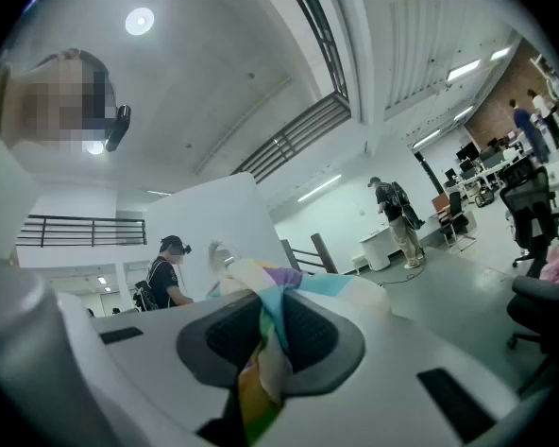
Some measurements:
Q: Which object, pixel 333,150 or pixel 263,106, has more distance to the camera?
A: Pixel 263,106.
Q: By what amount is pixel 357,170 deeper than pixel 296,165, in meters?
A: Roughly 0.48 m.
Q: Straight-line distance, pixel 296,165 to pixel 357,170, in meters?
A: Roughly 1.81 m.
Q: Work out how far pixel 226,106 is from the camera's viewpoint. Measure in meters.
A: Roughly 3.92 m.
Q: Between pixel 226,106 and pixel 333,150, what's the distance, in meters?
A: Roughly 4.13 m.
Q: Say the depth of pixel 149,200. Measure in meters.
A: Roughly 5.20 m.
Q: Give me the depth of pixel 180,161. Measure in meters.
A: Roughly 5.18 m.
